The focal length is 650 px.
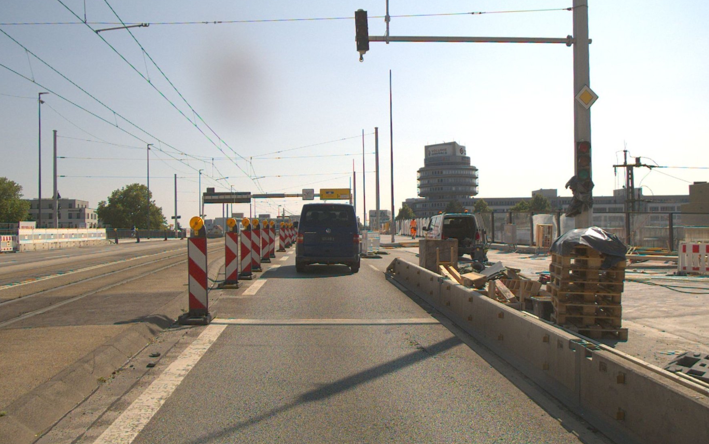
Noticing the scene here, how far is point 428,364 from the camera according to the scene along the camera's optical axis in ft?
23.0

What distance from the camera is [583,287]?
30.0ft

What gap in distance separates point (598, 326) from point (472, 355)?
2.96 meters

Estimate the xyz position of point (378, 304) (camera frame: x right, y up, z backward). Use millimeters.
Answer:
(433, -1429, -11853)

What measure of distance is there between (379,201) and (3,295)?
47584 millimetres

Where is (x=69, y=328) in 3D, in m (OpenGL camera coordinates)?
(-3.66, -1.30, -8.37)

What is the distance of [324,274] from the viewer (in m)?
18.3

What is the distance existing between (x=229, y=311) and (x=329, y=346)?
3.18 metres

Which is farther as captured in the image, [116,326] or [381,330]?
[381,330]

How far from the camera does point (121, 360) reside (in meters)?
6.82

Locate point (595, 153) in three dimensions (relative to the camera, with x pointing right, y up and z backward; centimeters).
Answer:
(512, 139, -1383)

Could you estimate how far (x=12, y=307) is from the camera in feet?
35.2

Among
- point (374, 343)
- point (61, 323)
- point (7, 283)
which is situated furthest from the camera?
point (7, 283)

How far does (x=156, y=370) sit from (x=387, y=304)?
584cm

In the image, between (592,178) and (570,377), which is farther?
(592,178)

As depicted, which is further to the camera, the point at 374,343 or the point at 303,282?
the point at 303,282

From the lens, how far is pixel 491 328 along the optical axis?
8169 mm

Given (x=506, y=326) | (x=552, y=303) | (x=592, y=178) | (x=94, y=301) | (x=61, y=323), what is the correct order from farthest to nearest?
(x=592, y=178), (x=94, y=301), (x=552, y=303), (x=61, y=323), (x=506, y=326)

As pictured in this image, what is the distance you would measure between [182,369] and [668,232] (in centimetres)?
2819

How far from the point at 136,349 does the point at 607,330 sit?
6.11 metres

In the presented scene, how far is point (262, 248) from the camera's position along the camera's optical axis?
23619 mm

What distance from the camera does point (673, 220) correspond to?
29728 millimetres

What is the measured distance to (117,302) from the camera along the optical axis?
35.9 ft
